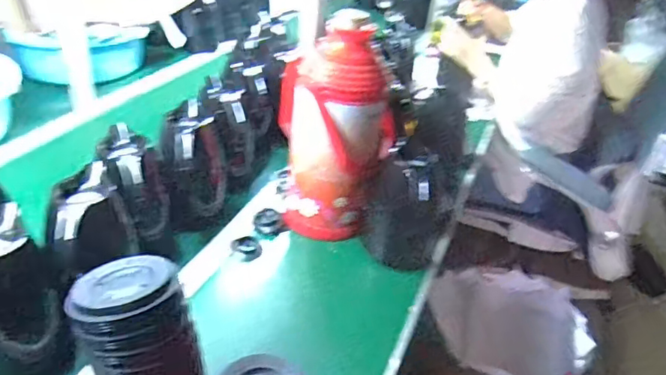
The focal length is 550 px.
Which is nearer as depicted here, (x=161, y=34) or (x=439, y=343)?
(x=439, y=343)

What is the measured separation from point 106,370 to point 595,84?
4.276 feet

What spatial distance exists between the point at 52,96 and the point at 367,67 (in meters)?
0.915

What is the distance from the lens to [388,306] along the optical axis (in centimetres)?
94.0

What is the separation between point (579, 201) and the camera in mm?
1403

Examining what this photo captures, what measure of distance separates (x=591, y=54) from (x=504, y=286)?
25.06 inches

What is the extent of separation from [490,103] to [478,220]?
340 millimetres

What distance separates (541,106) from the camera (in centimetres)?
146.8

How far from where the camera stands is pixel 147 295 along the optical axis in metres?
0.638

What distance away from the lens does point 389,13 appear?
7.456 ft

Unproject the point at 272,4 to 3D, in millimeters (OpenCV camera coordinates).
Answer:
(-233, -707, 2125)

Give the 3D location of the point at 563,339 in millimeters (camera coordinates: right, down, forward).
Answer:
(558, 367, 1333)

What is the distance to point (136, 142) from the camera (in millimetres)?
902

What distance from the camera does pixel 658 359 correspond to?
175.9 cm

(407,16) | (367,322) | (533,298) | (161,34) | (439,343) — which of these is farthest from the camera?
(407,16)

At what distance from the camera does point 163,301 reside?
0.648 meters

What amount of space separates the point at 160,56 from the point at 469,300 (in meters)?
1.124

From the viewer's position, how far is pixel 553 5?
1491mm

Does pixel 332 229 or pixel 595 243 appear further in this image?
pixel 595 243

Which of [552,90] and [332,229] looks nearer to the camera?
[332,229]

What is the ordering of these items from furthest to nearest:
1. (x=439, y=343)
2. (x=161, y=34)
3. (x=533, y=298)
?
(x=161, y=34) → (x=533, y=298) → (x=439, y=343)

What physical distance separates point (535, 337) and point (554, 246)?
0.260 m

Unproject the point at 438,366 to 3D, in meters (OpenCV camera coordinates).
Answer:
(0.238, 0.403, 1.243)
